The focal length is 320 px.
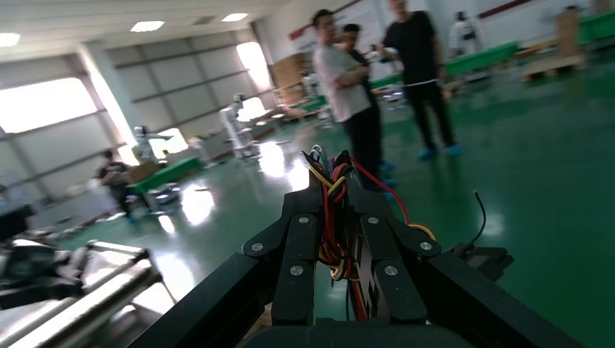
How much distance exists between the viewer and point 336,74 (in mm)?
2735

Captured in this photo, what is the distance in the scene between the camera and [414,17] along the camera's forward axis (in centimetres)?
322.3

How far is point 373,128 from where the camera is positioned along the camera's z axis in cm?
296.4

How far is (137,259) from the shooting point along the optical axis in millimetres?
1324

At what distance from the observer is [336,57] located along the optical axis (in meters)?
2.73
